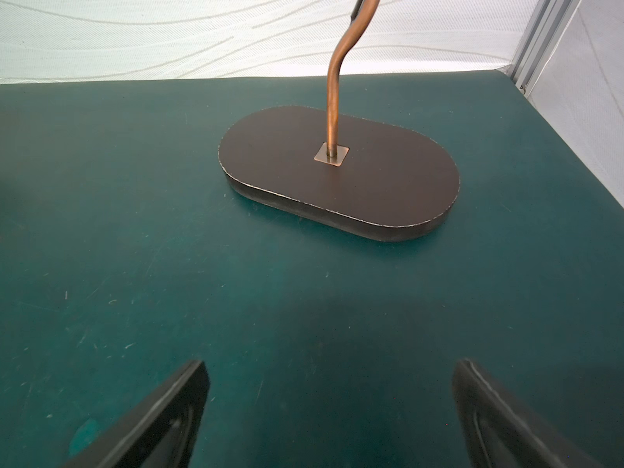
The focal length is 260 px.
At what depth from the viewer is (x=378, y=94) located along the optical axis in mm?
348

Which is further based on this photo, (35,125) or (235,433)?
(35,125)

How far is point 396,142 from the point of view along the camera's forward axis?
254mm

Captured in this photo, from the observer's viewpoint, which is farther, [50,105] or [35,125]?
[50,105]

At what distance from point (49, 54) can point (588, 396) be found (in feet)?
2.206

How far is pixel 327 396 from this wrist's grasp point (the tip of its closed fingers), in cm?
6.7

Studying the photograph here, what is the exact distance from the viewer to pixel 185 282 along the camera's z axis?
0.197 m

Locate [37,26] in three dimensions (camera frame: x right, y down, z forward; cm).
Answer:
(-36.9, -26.1, 36.7)

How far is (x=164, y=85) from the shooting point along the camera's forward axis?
0.380 metres

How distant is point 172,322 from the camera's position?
7.11 inches

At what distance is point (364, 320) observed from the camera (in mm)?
175

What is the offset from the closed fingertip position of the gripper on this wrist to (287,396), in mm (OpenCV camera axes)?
(-19, 38, 56)

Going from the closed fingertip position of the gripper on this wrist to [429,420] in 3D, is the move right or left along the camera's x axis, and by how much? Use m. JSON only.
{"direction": "right", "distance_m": 0.059}

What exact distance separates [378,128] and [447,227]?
4.71 inches

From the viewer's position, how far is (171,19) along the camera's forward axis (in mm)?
355

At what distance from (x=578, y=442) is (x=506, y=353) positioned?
46 mm

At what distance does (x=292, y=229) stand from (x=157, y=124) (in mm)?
230

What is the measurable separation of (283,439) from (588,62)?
44.1 cm

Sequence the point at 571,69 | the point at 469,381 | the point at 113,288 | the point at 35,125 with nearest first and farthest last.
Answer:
1. the point at 469,381
2. the point at 113,288
3. the point at 571,69
4. the point at 35,125

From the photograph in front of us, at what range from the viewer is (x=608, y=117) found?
24.7 centimetres

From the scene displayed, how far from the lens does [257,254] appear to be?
0.208 m

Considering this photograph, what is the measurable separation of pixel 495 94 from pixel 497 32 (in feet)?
0.250

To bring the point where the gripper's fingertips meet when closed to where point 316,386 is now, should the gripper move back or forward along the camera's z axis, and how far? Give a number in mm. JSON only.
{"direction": "forward", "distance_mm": 59}

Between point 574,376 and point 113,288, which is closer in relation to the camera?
point 574,376

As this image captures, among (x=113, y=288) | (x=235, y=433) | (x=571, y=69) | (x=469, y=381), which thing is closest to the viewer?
(x=469, y=381)

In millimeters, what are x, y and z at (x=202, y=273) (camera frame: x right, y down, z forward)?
(-80, 27, 201)

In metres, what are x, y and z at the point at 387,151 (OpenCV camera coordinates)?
(0.073, -0.074, 0.246)
